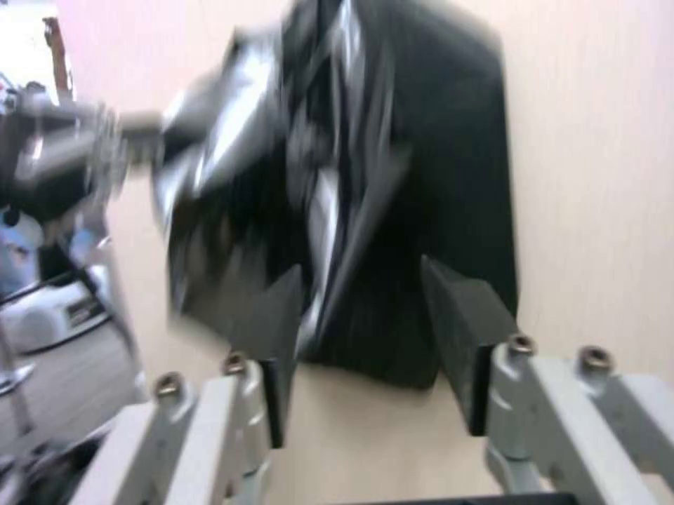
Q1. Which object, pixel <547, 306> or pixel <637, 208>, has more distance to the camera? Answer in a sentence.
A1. Pixel <547, 306> lies farther out.

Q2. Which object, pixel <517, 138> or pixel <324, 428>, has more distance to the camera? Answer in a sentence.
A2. Pixel <324, 428> lies farther out.

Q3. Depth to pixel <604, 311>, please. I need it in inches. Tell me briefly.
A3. 15.0 in, roughly.

